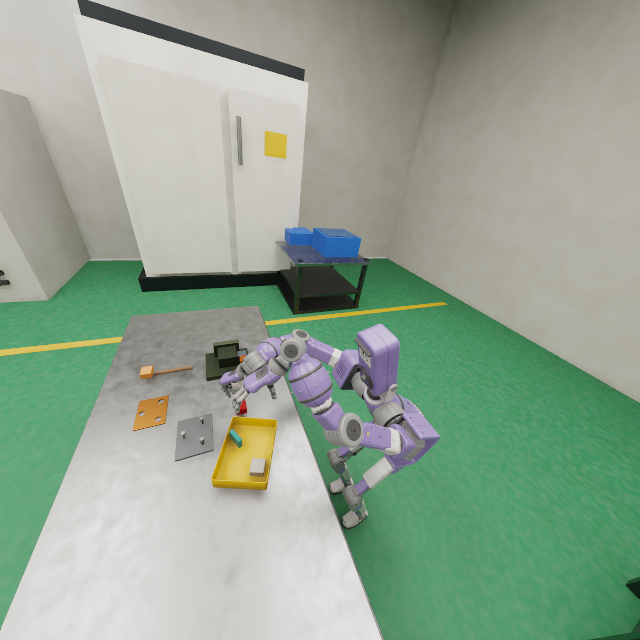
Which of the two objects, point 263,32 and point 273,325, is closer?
point 273,325

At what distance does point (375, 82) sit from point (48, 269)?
6220 millimetres

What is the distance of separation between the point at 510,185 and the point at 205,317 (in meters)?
4.976

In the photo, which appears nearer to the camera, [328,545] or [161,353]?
[328,545]

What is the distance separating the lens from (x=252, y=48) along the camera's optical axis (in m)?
3.692

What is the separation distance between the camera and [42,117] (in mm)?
3290

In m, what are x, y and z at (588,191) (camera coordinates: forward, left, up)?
(3.089, -3.491, 1.671)

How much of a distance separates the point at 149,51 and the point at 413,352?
4444 mm

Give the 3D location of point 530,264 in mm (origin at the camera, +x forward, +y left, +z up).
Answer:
(3737, -3311, 873)

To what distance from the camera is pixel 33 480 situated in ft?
4.957

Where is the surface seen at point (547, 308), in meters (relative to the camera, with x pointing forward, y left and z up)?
(3.602, -3.449, 0.174)

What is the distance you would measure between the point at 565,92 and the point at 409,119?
2.685m

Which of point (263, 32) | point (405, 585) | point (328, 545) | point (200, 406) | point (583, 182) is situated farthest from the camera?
point (263, 32)

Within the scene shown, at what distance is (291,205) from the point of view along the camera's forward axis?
3.688m

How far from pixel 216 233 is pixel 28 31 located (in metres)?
3.103

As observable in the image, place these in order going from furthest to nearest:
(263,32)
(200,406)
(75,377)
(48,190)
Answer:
1. (263,32)
2. (48,190)
3. (75,377)
4. (200,406)

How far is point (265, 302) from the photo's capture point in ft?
12.424

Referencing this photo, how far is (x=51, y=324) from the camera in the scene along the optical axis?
8.978ft

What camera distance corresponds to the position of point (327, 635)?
63.3cm

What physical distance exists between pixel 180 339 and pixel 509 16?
647.1 cm

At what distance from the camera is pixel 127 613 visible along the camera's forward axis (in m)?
0.622

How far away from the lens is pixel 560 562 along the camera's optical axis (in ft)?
4.921

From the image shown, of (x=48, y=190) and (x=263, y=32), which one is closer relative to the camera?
(x=48, y=190)
